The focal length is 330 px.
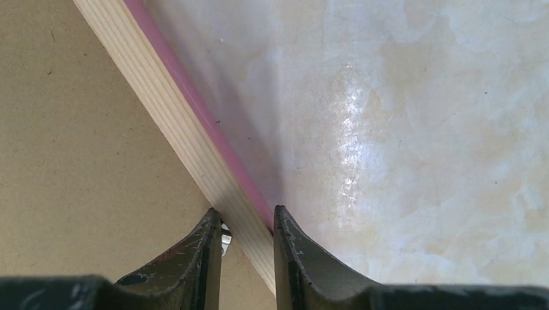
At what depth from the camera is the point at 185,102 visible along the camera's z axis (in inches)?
4.84

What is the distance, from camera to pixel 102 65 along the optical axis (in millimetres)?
132

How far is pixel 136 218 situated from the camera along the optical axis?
15.5 cm

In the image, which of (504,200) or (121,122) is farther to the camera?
(504,200)

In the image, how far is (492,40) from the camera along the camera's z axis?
0.136 metres

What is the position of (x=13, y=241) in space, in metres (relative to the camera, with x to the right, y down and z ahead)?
(-0.133, 0.044, 0.159)

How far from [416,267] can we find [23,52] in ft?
0.681

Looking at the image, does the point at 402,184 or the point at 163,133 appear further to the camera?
the point at 402,184

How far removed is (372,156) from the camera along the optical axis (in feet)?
0.499

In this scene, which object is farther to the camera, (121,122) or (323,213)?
(323,213)

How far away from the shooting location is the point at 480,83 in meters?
0.142

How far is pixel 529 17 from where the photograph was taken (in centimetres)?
13.4

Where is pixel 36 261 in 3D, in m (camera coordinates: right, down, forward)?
(-0.124, 0.055, 0.163)

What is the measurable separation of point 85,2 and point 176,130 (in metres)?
0.057

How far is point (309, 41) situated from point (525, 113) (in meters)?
0.098

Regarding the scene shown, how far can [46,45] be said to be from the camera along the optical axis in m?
0.130

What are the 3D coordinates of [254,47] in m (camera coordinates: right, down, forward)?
(-0.008, -0.043, 0.135)

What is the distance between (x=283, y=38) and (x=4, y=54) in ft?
0.375

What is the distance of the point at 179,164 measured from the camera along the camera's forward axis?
0.147 meters

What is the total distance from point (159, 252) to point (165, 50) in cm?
9.7

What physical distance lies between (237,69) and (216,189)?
51 millimetres
